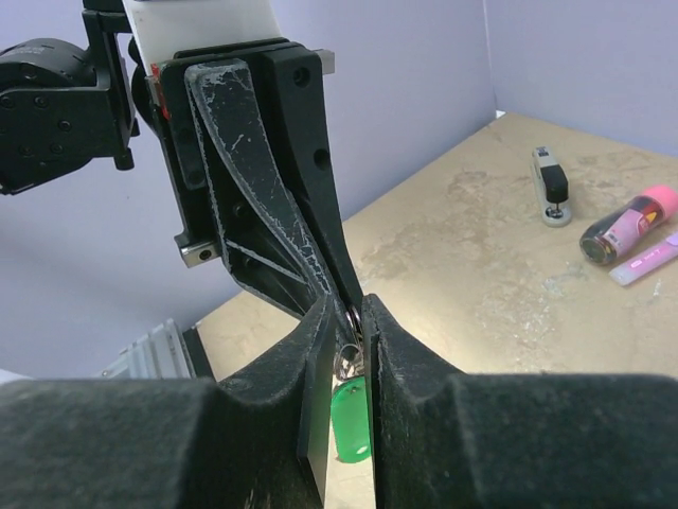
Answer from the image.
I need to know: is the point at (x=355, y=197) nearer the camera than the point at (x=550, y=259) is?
Nope

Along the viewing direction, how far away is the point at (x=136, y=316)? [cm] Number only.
67.2

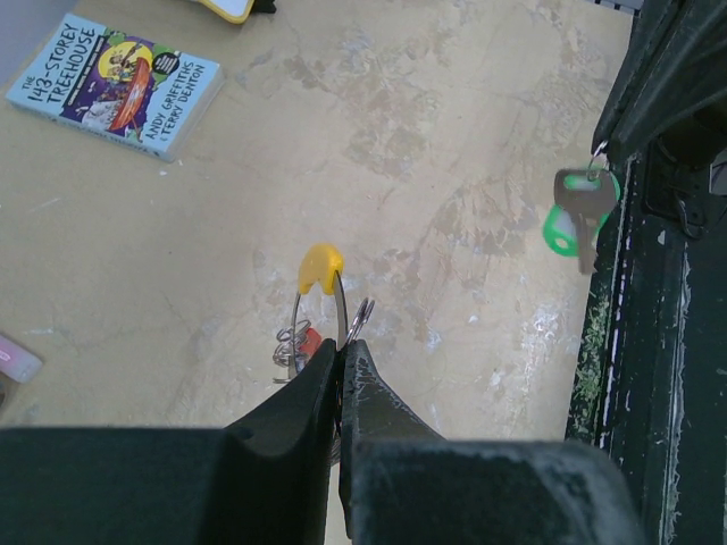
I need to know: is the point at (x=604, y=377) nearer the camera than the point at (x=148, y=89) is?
Yep

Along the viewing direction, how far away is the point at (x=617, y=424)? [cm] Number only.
40.6

